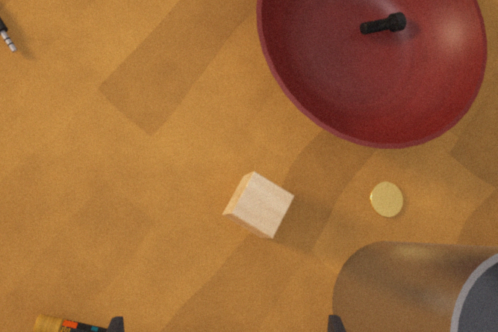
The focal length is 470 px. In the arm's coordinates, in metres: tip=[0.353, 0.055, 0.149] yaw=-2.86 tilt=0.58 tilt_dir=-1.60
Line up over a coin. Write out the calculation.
Coin: pixel (386, 199)
Spot straight below the gripper: (181, 278)
Offset right in the image ≈ 0.128 m
Offset up in the image ≈ 0.044 m
Image right, in the arm's axes = (cos(yaw), sin(yaw)) = (cos(-2.86), sin(-2.86)) = (-0.961, -0.278)
Image up, in the arm's axes = (-sin(yaw), cos(yaw)) = (0.278, -0.961)
Move = offset right · image right + offset up · image up = 0.128 · (-0.961, -0.278) + 0.044 · (0.278, -0.961) = (-0.111, -0.078) m
New position = tip + move = (0.353, 0.055) + (-0.111, -0.078) = (0.242, -0.023) m
Distance to move = √((-0.111)² + (-0.078)²) = 0.136 m
Already lined up (within 0.02 m)? 0.136 ≥ 0.02, so no
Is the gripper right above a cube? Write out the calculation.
Cube: pixel (258, 205)
Spot straight below the gripper: (181, 278)
Offset right in the image ≈ 0.039 m
Offset up in the image ≈ 0.040 m
Image right, in the arm's axes = (cos(yaw), sin(yaw)) = (cos(-2.86), sin(-2.86)) = (-0.961, -0.278)
Image up, in the arm's axes = (-sin(yaw), cos(yaw)) = (0.278, -0.961)
Move = offset right · image right + offset up · image up = 0.039 · (-0.961, -0.278) + 0.040 · (0.278, -0.961) = (-0.026, -0.049) m
New position = tip + move = (0.353, 0.055) + (-0.026, -0.049) = (0.327, 0.006) m
Distance to move = √((-0.026)² + (-0.049)²) = 0.055 m
Lined up (within 0.02 m)? 0.055 ≥ 0.02, so no
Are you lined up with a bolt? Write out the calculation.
Bolt: pixel (384, 24)
Spot straight below the gripper: (181, 278)
Offset right in the image ≈ 0.130 m
Offset up in the image ≈ 0.157 m
Image right, in the arm's axes = (cos(yaw), sin(yaw)) = (cos(-2.86), sin(-2.86)) = (-0.961, -0.278)
Image up, in the arm's axes = (-sin(yaw), cos(yaw)) = (0.278, -0.961)
Move = offset right · image right + offset up · image up = 0.130 · (-0.961, -0.278) + 0.157 · (0.278, -0.961) = (-0.081, -0.187) m
New position = tip + move = (0.353, 0.055) + (-0.081, -0.187) = (0.272, -0.132) m
Distance to move = √((-0.081)² + (-0.187)²) = 0.204 m
Lined up (within 0.02 m)? 0.204 ≥ 0.02, so no
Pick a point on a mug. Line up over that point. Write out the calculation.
Mug: pixel (418, 288)
Spot straight below the gripper: (181, 278)
Offset right in the image ≈ 0.095 m
Offset up in the image ≈ 0.002 m
Image right, in the arm's axes = (cos(yaw), sin(yaw)) = (cos(-2.86), sin(-2.86)) = (-0.961, -0.278)
Image up, in the arm's axes = (-sin(yaw), cos(yaw)) = (0.278, -0.961)
Move = offset right · image right + offset up · image up = 0.095 · (-0.961, -0.278) + 0.002 · (0.278, -0.961) = (-0.091, -0.028) m
New position = tip + move = (0.353, 0.055) + (-0.091, -0.028) = (0.262, 0.027) m
Distance to move = √((-0.091)² + (-0.028)²) = 0.095 m
Already lined up (within 0.02 m)? 0.095 ≥ 0.02, so no
